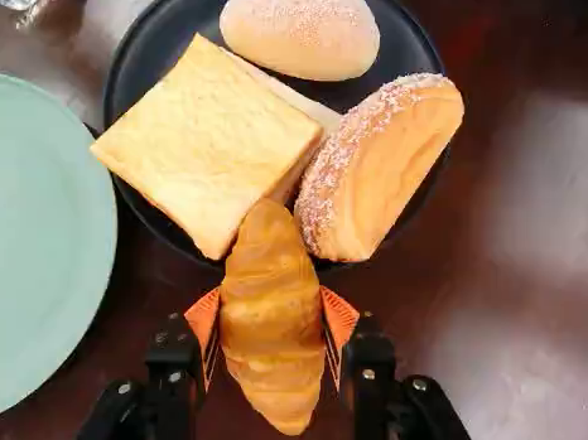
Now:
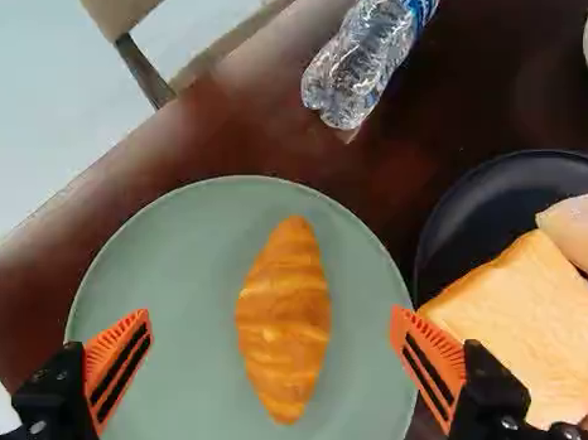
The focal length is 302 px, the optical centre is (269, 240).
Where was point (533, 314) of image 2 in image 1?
[195, 118]
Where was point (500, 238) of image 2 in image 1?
hidden
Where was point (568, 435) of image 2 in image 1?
on the gripper
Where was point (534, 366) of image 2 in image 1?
[201, 167]
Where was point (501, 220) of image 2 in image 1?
hidden
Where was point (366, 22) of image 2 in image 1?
out of view
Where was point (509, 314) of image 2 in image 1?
[170, 125]
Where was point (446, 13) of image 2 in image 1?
out of view
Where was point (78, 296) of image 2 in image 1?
out of view
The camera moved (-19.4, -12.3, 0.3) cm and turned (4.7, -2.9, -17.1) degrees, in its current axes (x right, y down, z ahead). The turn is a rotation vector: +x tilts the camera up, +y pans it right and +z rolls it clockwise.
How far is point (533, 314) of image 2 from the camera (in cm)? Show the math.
Same point in image 1: (195, 118)
Lens distortion: small
With the camera's turn undone = (195, 118) rotated by (-4.7, 2.9, 17.1) degrees = (247, 133)
Parallax in x = 247 - 533 = -286 px
Pixels from centre = 247 - 269 = -22 px
Depth = (focal length × move right - pixels from centre × move ahead) / parallax = (302 × (-19.4) - (-22) × 0.3) / (-286) = (-5858.8 - (-6.6)) / (-286) = -5852.2 / (-286) = 20.5 cm
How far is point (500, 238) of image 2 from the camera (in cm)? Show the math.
Same point in image 1: hidden, so can't triangulate
Depth ≈ 25.0 cm
